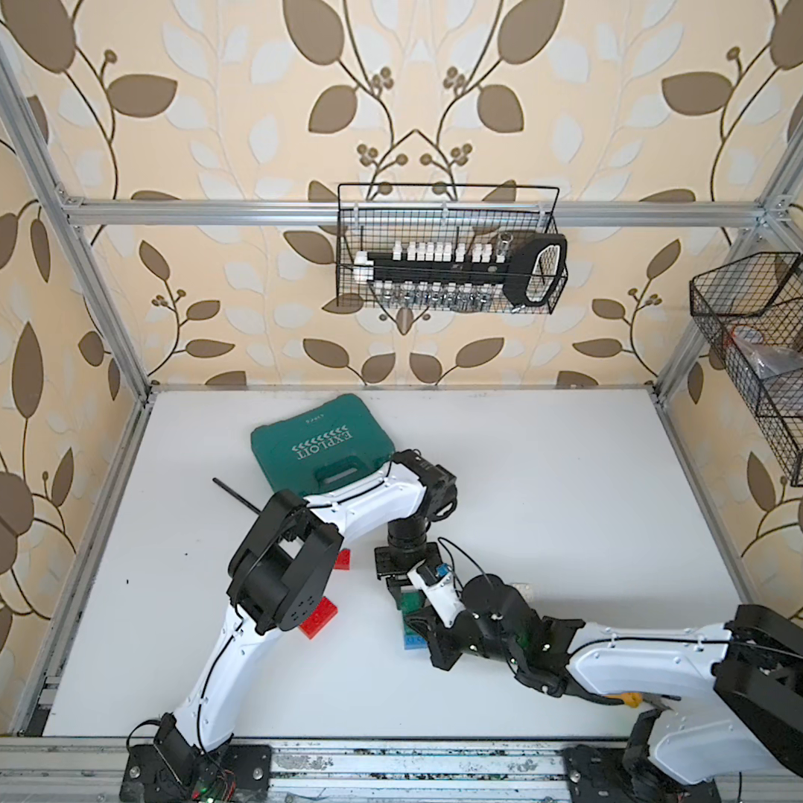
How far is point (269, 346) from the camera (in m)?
1.18
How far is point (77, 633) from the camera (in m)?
0.90
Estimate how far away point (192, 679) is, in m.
0.63
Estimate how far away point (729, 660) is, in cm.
47.5
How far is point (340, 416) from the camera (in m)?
1.12
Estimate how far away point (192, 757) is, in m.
0.64
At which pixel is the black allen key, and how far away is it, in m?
(253, 507), 1.035 m
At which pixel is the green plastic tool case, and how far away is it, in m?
(328, 446), 1.065 m
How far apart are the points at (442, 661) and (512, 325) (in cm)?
69.5
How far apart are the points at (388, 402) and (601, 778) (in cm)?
78.1
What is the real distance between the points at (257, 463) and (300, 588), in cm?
54.2
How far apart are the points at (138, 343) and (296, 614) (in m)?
0.83
